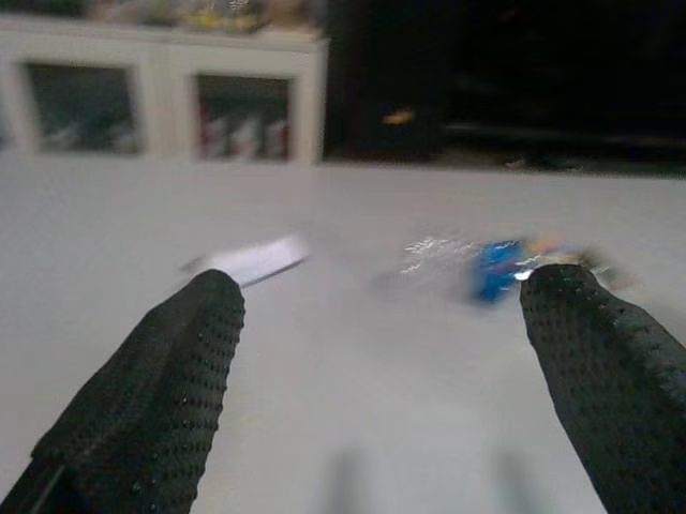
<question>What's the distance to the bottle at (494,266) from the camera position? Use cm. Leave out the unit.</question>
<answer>31.5</answer>
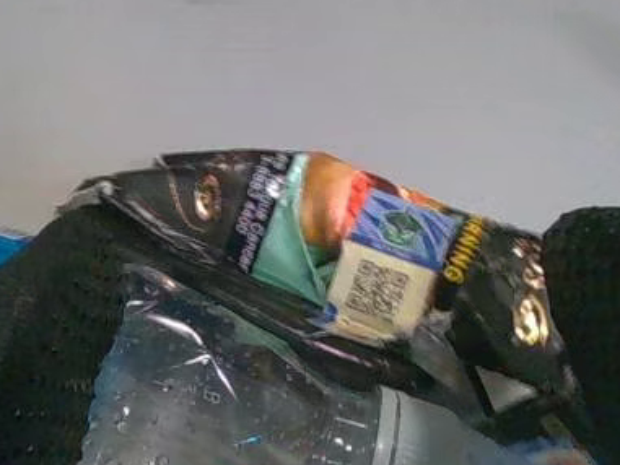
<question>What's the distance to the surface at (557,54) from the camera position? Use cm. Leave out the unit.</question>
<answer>24.9</answer>
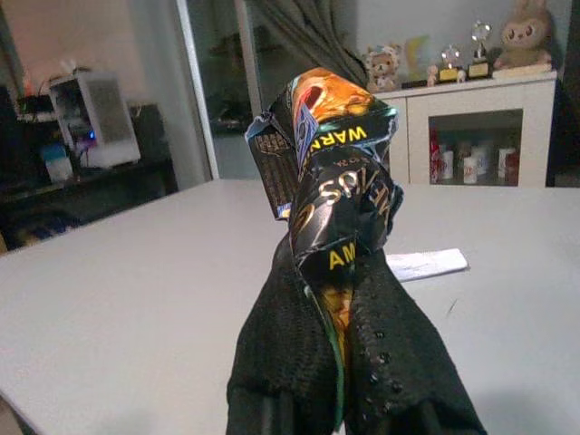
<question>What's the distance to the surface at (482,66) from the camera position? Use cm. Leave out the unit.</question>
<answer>110.1</answer>
